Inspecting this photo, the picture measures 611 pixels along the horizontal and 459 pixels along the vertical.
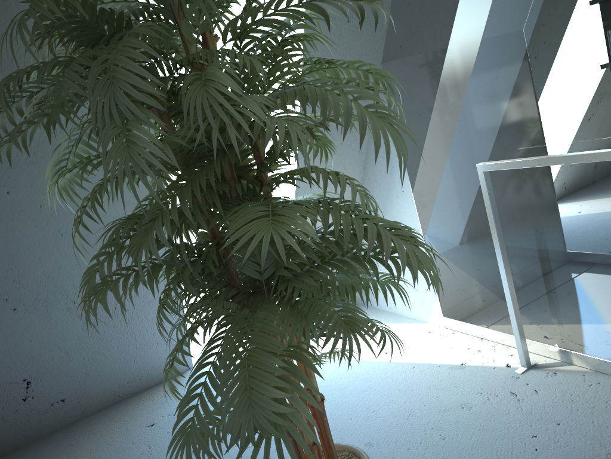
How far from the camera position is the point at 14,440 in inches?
107

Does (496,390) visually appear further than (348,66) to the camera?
Yes

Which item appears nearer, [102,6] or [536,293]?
[102,6]

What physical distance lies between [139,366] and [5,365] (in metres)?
0.69

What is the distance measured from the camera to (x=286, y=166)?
2.72 metres

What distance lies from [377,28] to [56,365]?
7.17ft

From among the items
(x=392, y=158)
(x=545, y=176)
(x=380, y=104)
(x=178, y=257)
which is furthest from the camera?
(x=392, y=158)

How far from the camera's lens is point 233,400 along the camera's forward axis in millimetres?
920

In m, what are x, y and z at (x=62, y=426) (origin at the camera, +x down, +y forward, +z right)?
(1.06, 2.85, -1.31)

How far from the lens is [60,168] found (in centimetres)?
142

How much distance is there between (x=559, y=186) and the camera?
6.18ft

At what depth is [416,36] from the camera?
2.24 m

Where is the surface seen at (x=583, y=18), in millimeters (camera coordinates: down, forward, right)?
(-644, 1619, 850)

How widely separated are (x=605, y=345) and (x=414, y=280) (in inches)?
49.5

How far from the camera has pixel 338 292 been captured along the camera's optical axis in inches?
48.0

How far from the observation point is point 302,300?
3.83 ft

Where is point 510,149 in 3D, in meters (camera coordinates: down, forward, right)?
(-0.30, 2.02, 0.78)

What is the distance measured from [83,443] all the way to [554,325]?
2.25m

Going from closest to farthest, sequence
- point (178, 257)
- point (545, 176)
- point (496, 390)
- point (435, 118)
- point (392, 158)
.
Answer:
point (178, 257) → point (545, 176) → point (496, 390) → point (435, 118) → point (392, 158)

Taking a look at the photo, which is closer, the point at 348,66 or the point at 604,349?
the point at 348,66

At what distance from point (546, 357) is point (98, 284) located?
1.84 meters

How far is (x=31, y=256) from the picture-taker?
2.11 metres

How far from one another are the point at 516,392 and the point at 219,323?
1.28 metres
